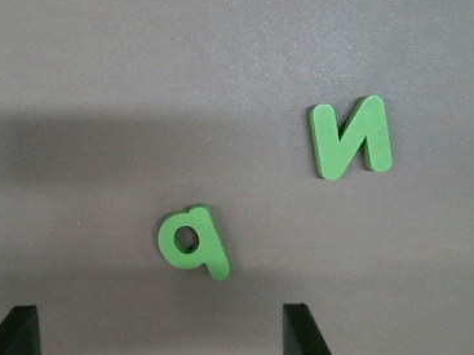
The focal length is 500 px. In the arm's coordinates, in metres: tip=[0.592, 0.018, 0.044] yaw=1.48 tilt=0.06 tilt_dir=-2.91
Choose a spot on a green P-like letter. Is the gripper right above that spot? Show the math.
Green P-like letter: pixel (207, 252)
Going straight down, the gripper lands at: (169, 271)
Offset right in the picture ≈ 0.016 m
Offset up in the picture ≈ 0.011 m
Picture right, in the arm's axes = (cos(yaw), sin(yaw)) = (cos(1.48), sin(1.48)) = (0.091, 0.996)
Picture up, in the arm's axes = (-sin(yaw), cos(yaw)) = (-0.996, 0.091)
Move = offset right · picture right + offset up · picture up = 0.016 · (0.091, 0.996) + 0.011 · (-0.996, 0.091) = (-0.009, 0.017) m
New position = tip + move = (0.592, 0.018) + (-0.009, 0.017) = (0.583, 0.035) m
Length of the move = √((-0.009)² + 0.017²) = 0.019 m
Lined up (within 0.02 m)? 0.019 < 0.02, so yes
